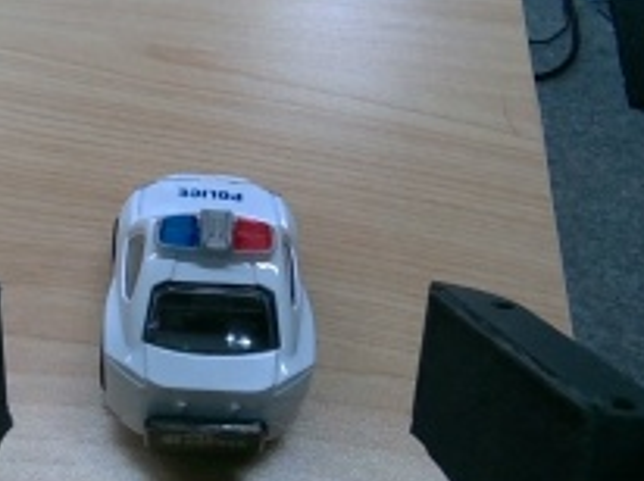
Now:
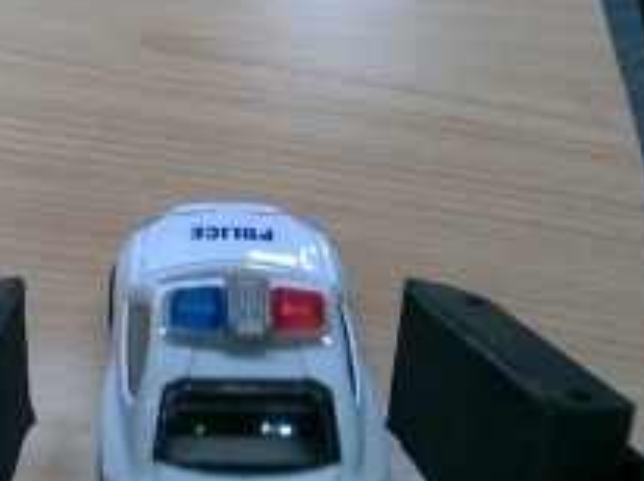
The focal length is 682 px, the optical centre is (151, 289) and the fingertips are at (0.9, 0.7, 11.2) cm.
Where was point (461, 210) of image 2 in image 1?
[397, 194]
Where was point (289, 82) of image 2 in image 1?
[264, 89]
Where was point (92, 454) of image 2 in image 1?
[94, 360]
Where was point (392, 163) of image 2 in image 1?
[344, 155]
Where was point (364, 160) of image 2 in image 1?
[321, 152]
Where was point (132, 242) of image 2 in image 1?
[133, 197]
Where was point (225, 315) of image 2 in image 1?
[199, 236]
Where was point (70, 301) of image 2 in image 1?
[80, 249]
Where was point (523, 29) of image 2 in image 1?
[461, 56]
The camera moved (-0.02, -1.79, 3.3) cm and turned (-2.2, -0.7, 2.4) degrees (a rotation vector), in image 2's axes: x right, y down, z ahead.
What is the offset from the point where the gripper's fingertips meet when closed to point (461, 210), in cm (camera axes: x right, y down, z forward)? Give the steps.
Match in image 1: (397, 194)
Lens distortion: small
Without the rotation = (397, 194) rotated by (2.2, 0.7, -2.4) degrees = (403, 156)
Parallax in x = 403 - 461 = -58 px
Pixels from centre = 403 - 151 = 252 px
Depth = (focal length · move right - pixels from centre · move ahead) / parallax = (682 · (-0.02) - 252 · 3.3) / (-58) = (-13.64 - 831.6) / (-58) = -845.24 / (-58) = 14.6 cm
Right of the camera = (x - centre x) · depth / focal length = (461 - 151) · 14.6 / 682 = 6.6 cm
Down from the camera = (y - centre y) · depth / focal length = (210 - 289) · 14.6 / 682 = -1.7 cm
From the fingertips = (right, down, depth) - fingertips = (6.6, -1.7, 14.6) - (0.9, 0.7, 11.2) = (5.7, -2.4, 3.4) cm
Between the fingers? no
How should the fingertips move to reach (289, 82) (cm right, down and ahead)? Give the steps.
Match in image 1: (264, 89)
Lens distortion: small
Without the rotation = (264, 89) rotated by (2.2, 0.7, -2.4) degrees = (265, 55)
Parallax in y = 55 - 82 = -27 px
Pixels from centre = 55 - 289 = -234 px
Depth = (focal length · move down - pixels from centre · move ahead) / parallax = (682 · (-1.79) - (-234) · 3.3) / (-27) = (-1220.78 - (-772.2)) / (-27) = -448.58 / (-27) = 16.6 cm
Right of the camera = (x - centre x) · depth / focal length = (289 - 151) · 16.6 / 682 = 3.4 cm
Down from the camera = (y - centre y) · depth / focal length = (82 - 289) · 16.6 / 682 = -5.0 cm
From the fingertips = (right, down, depth) - fingertips = (3.4, -5.0, 16.6) - (0.9, 0.7, 11.2) = (2.5, -5.7, 5.4) cm
Between the fingers? no
